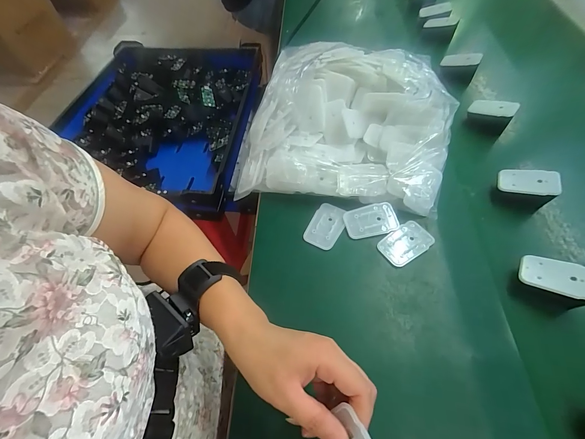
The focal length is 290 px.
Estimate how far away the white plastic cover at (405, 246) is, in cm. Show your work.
Endpoints: (385, 258), (425, 229)
Real size ≈ 6.4 cm
Size in pixels = √((425 − 385)² + (258 − 229)²) = 49 px
Distance = focal length × real size ÷ size in pixels = 290 × 6.4 ÷ 49 = 37.9 cm
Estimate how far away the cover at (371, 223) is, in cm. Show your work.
Endpoints: (345, 228), (395, 214)
Real size ≈ 7.2 cm
Size in pixels = √((395 − 345)² + (228 − 214)²) = 52 px
Distance = focal length × real size ÷ size in pixels = 290 × 7.2 ÷ 52 = 40.2 cm
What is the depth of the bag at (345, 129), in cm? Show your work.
Endpoints: (245, 138), (450, 136)
Real size ≈ 32.3 cm
Size in pixels = √((450 − 245)² + (138 − 136)²) = 205 px
Distance = focal length × real size ÷ size in pixels = 290 × 32.3 ÷ 205 = 45.7 cm
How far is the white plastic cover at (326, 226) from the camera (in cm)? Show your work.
Endpoints: (337, 207), (315, 246)
Real size ≈ 6.3 cm
Size in pixels = √((337 − 315)² + (246 − 207)²) = 45 px
Distance = focal length × real size ÷ size in pixels = 290 × 6.3 ÷ 45 = 40.6 cm
